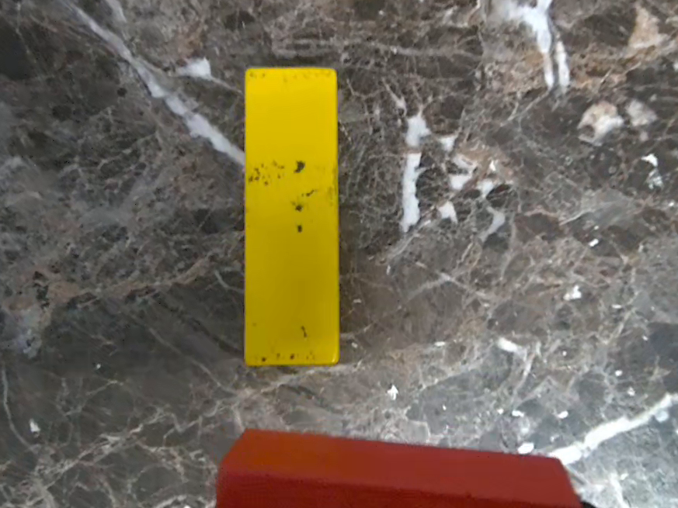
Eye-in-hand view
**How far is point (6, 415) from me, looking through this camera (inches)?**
Maybe 7.3 inches.

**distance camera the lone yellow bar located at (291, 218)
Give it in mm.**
Roughly 168 millimeters.

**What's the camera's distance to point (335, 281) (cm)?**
I'd say 16.7 centimeters.

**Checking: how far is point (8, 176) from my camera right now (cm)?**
Depth: 18.6 centimeters.

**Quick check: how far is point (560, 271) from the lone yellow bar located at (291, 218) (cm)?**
Around 9.5 centimeters.

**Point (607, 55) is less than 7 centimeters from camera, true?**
no

